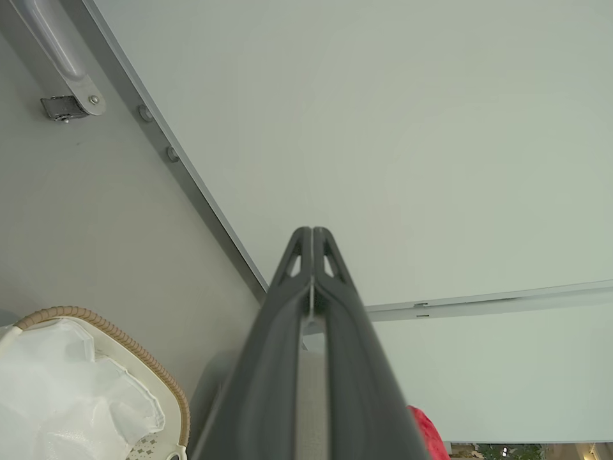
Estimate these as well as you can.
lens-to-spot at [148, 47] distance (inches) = 21
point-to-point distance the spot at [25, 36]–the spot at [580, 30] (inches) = 33
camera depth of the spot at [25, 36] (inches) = 18
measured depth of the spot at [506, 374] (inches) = 39
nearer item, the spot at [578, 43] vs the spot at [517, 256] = spot at [578, 43]
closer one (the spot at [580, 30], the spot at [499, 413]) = spot at [580, 30]
